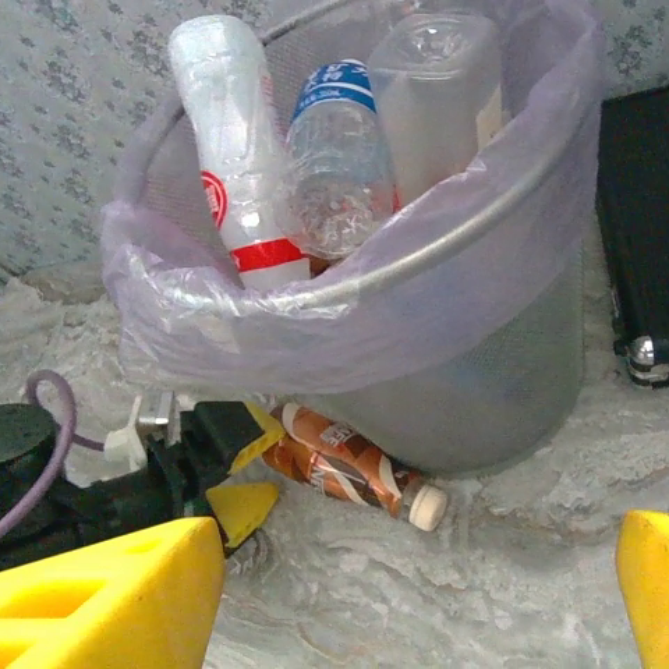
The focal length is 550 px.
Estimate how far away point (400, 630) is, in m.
0.397
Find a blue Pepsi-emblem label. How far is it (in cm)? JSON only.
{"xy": [343, 80], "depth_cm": 31.7}
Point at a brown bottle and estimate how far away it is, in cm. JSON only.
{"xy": [321, 453], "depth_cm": 43.3}
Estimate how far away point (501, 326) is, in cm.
26.3
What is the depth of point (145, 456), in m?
0.389
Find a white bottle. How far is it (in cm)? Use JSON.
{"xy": [219, 62], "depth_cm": 30.5}
